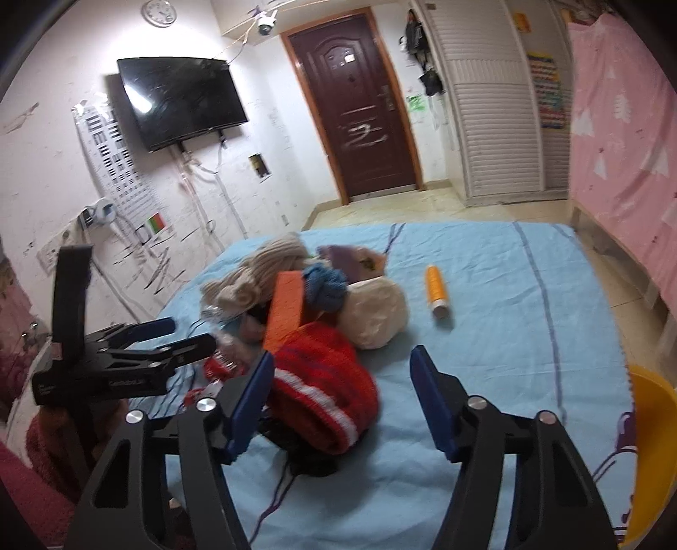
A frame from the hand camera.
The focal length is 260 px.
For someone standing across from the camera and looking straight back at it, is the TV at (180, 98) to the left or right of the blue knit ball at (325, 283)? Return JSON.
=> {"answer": "right"}
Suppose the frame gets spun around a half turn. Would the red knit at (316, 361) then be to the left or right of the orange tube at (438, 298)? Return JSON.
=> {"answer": "right"}
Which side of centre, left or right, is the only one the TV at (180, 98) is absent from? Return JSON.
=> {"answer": "right"}
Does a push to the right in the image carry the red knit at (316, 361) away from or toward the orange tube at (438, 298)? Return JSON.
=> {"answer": "toward"}
